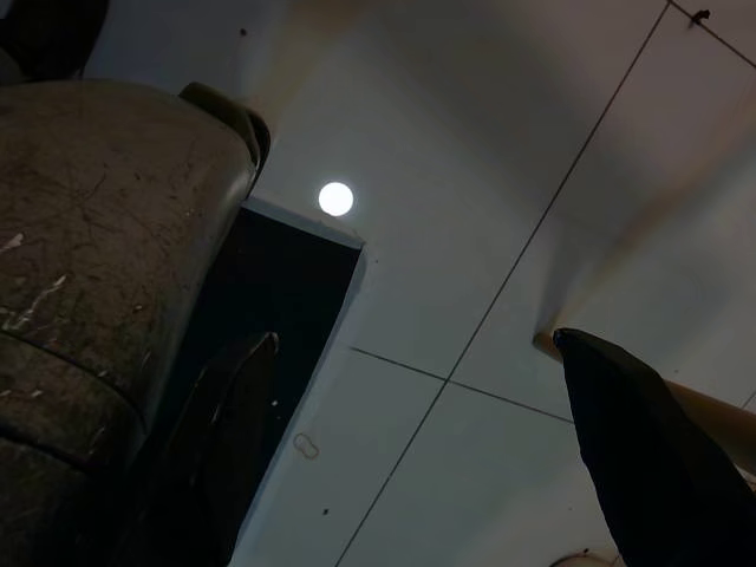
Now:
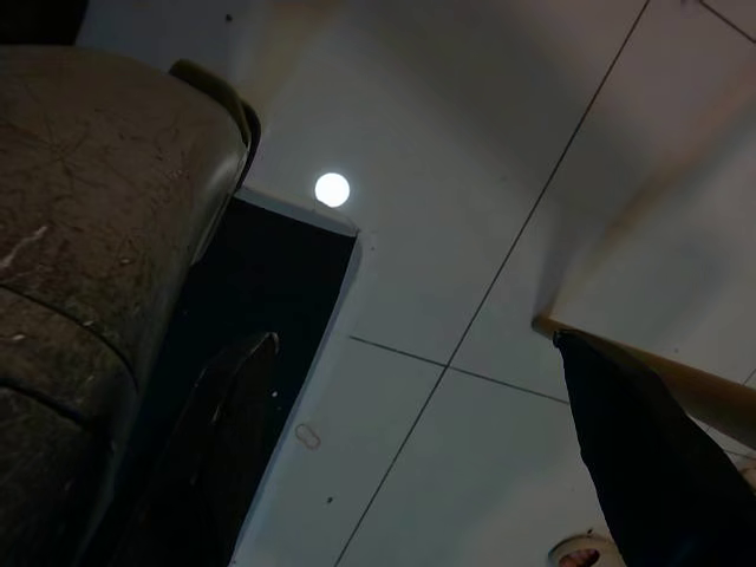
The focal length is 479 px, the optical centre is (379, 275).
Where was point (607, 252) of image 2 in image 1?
[610, 271]
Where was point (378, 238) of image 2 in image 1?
[382, 251]
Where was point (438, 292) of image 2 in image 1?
[441, 306]
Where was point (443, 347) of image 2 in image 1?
[444, 362]
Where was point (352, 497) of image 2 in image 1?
[348, 509]
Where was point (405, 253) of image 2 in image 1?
[409, 267]
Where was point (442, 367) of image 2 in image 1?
[442, 381]
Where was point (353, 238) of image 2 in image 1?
[358, 250]
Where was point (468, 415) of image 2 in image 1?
[467, 430]
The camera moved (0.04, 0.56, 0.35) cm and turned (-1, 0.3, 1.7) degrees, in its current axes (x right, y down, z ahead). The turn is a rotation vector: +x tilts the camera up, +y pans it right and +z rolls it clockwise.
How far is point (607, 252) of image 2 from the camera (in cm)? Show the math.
Same point in image 1: (610, 271)
Lens distortion: small
With the camera's turn undone = (610, 271) rotated by (1, -0.3, -1.7) degrees = (607, 256)
Parallax in y = 256 - 252 = 4 px, too small to triangulate
Depth by eye ~ 60.2 cm
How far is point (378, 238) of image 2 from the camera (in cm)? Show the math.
Same point in image 1: (382, 251)
Lens distortion: small
With the camera's turn undone = (382, 251) rotated by (1, -0.3, -1.7) degrees = (379, 243)
Parallax in y = 243 - 238 = 5 px, too small to triangulate
Depth by eye ~ 56.5 cm
